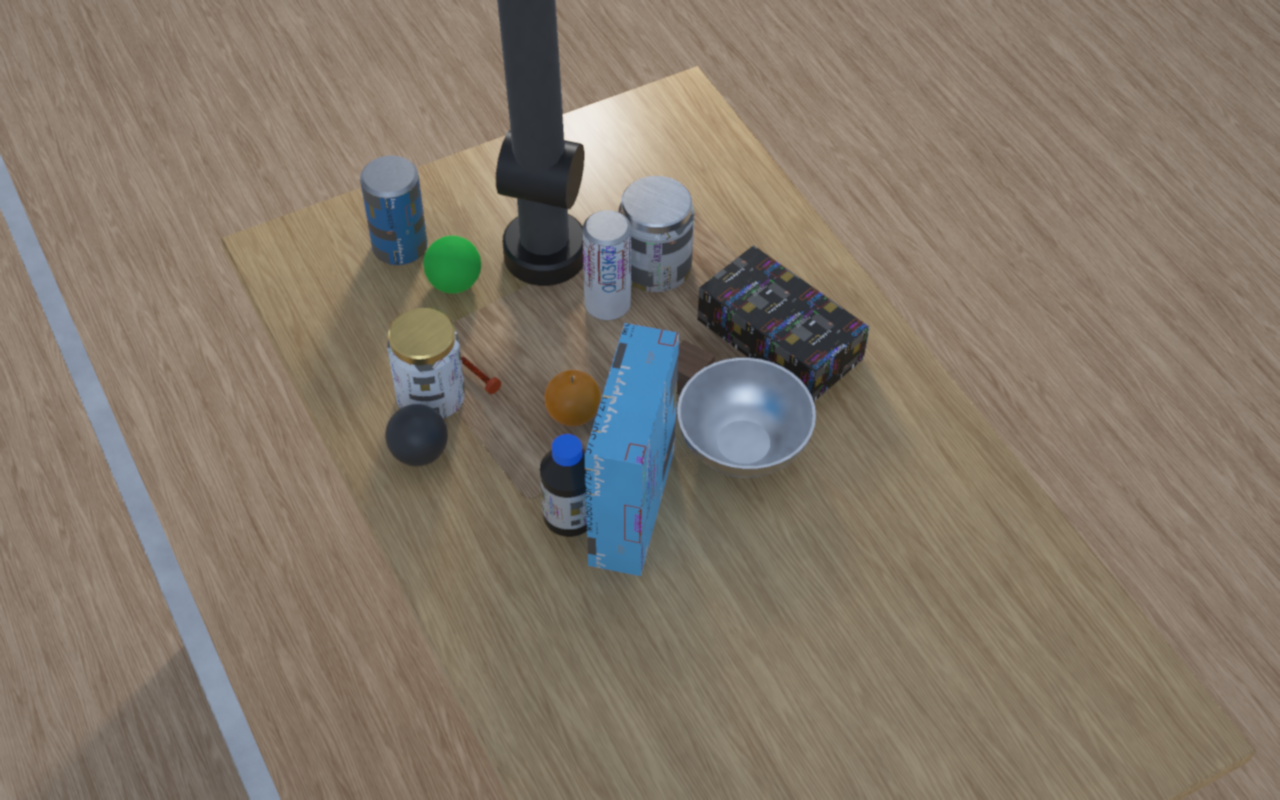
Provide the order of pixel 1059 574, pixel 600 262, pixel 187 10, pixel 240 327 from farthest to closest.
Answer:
1. pixel 187 10
2. pixel 240 327
3. pixel 600 262
4. pixel 1059 574

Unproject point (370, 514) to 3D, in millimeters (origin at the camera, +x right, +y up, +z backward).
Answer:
(-283, -120, -1788)

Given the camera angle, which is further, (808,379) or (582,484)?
(808,379)

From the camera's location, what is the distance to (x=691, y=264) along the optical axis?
1980 mm

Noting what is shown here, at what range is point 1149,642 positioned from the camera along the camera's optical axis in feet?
5.59

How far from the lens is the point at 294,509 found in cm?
277.6

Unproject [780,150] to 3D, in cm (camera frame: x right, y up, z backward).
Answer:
(27.2, 48.2, -328.6)

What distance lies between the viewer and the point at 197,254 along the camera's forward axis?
3.11 m

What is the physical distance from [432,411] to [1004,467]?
61.6 cm

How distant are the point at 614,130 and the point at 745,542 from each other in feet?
2.06

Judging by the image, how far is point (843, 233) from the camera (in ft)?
10.35

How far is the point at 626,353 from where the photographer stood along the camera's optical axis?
1.67m

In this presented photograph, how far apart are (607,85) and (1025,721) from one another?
2028mm

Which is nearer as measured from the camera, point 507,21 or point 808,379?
point 507,21

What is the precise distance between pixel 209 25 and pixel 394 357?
1951mm

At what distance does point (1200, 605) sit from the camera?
2.68 m

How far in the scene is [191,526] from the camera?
275.5 cm
